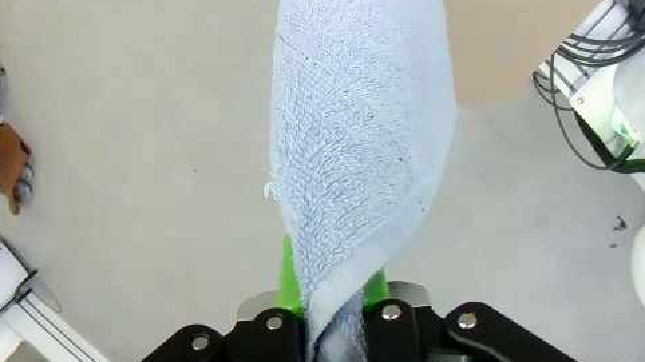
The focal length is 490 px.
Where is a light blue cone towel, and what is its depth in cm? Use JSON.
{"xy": [363, 95], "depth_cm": 13.6}
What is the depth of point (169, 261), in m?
2.27
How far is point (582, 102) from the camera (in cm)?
59.1
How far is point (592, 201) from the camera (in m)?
1.31
